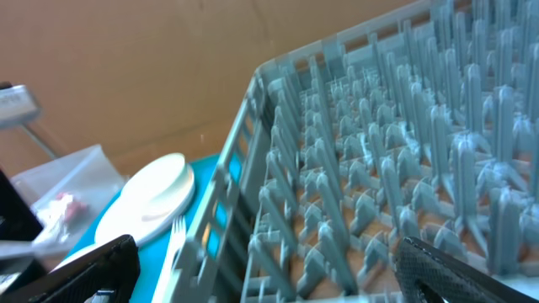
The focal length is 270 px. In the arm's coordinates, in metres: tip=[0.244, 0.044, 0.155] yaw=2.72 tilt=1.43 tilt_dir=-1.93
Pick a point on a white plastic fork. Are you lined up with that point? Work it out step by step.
White plastic fork: pixel (178, 231)
Spot straight below the gripper: below the picture
Gap right in the picture: about -0.201 m
Gap up in the picture: about 0.194 m
Picture right, in the arm's axes = (cos(yaw), sin(yaw)) = (cos(2.72), sin(2.72)) = (-0.912, 0.409)
Picture up, in the arm's axes = (-sin(yaw), cos(yaw)) = (-0.409, -0.912)
Move = gap right * picture right + gap up * picture up = -0.201 * (-0.912, 0.409) + 0.194 * (-0.409, -0.912) = (0.104, -0.259) m
Goal = tip + move = (0.244, 0.044) + (0.104, -0.259) = (0.348, -0.215) m
Length of the move = sqrt(0.104^2 + (-0.259)^2) = 0.279 m
Lined up (within 0.02 m)? 0.279 >= 0.02, so no
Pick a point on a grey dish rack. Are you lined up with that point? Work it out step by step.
Grey dish rack: pixel (382, 143)
Spot straight below the gripper: below the picture
Gap right in the picture: about 0.091 m
Gap up in the picture: about 0.218 m
Picture right, in the arm's axes = (cos(yaw), sin(yaw)) = (cos(2.72), sin(2.72)) = (-0.912, 0.409)
Picture up, in the arm's axes = (-sin(yaw), cos(yaw)) = (-0.409, -0.912)
Move = gap right * picture right + gap up * picture up = 0.091 * (-0.912, 0.409) + 0.218 * (-0.409, -0.912) = (-0.172, -0.162) m
Goal = tip + move = (0.244, 0.044) + (-0.172, -0.162) = (0.072, -0.118) m
Length of the move = sqrt((-0.172)^2 + (-0.162)^2) = 0.236 m
Lined up (within 0.02 m)? 0.236 >= 0.02, so no
